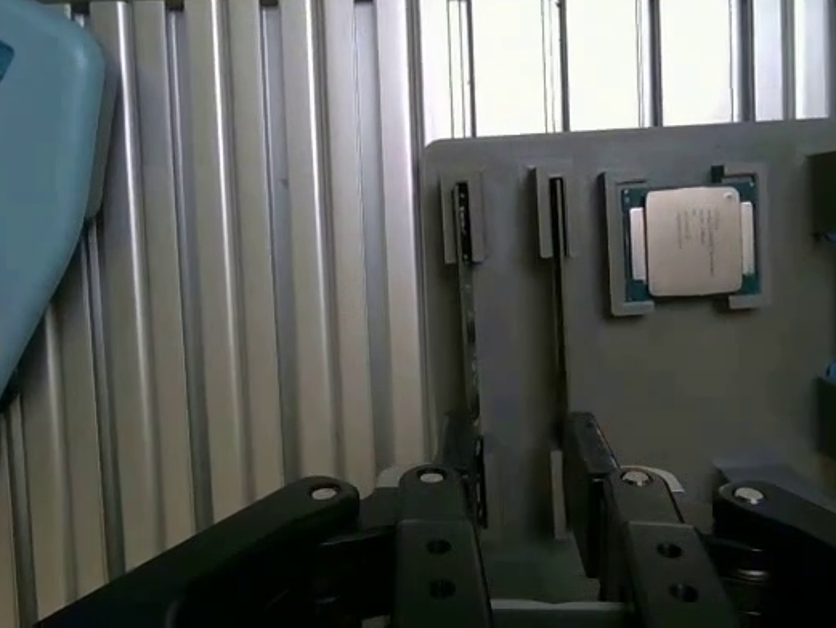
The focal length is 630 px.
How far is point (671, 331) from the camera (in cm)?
26.4
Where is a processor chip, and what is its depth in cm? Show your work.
Position in the image: (695, 222)
Edges: (694, 186), (700, 294)
Size in pixels = √((700 - 694)² + (294 - 186)²) = 108 px
Physical size ≈ 4.2 cm
Depth = focal length · physical size / size in pixels = 630 · 4.2 / 108 = 24.5 cm
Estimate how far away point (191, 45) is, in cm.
26.8
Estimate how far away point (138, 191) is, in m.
0.270
